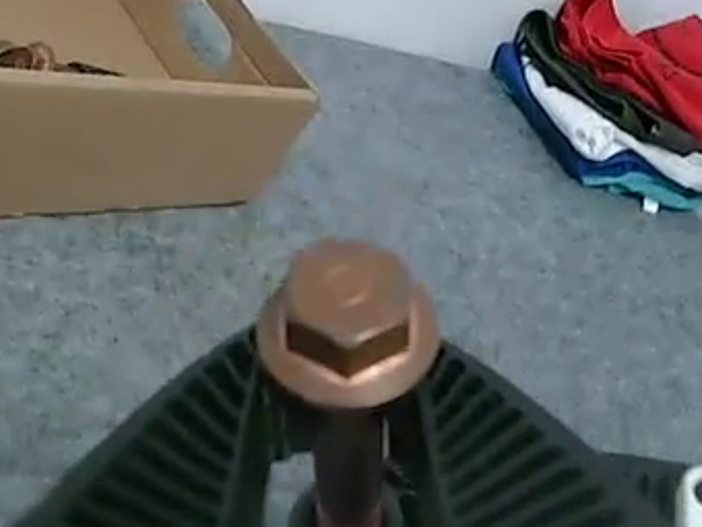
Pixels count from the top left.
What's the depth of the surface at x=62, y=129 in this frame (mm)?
Approximately 348 mm
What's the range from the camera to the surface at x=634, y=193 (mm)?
Approximately 704 mm
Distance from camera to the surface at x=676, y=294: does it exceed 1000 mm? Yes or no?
No
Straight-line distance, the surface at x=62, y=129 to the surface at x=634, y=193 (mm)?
Approximately 482 mm
